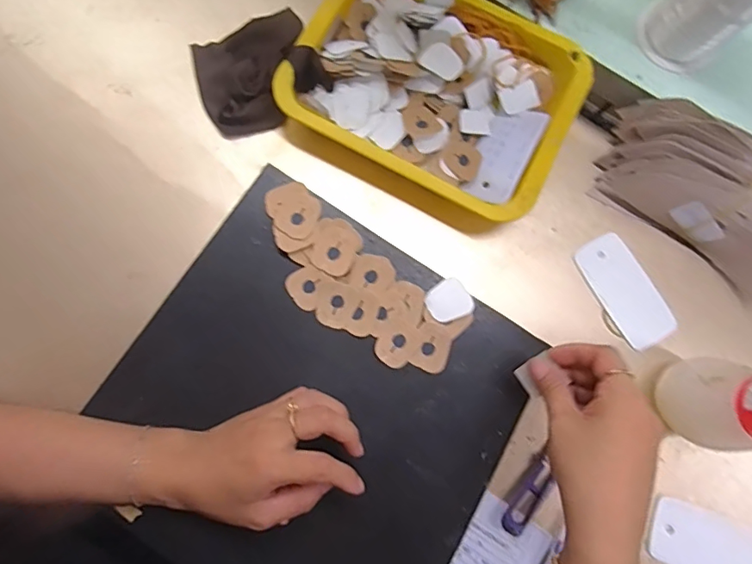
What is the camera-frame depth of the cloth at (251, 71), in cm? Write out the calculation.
Opposite edges: (202, 106), (318, 55)
Physical span across the line of sight ≈ 12.1 cm
Span in the image = √((318 − 202)² + (106 − 55)²) = 127 px
Focal length ≈ 490 px
Distance from the camera = focal length × physical span ÷ span in the image = 490 × 12.1 ÷ 127 = 46.7 cm
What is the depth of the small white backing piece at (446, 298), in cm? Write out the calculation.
Opposite edges: (429, 314), (466, 289)
Physical span across the line of sight ≈ 3.8 cm
Span in the image = √((466 − 429)² + (314 − 289)²) = 45 px
Distance from the camera = focal length × physical span ÷ span in the image = 490 × 3.8 ÷ 45 = 41.4 cm
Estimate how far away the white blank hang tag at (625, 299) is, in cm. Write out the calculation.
Opposite edges: (590, 240), (659, 343)
Physical span across the line of sight ≈ 11.3 cm
Span in the image = √((659 − 590)² + (343 − 240)²) = 124 px
Distance from the camera = focal length × physical span ÷ span in the image = 490 × 11.3 ÷ 124 = 44.7 cm
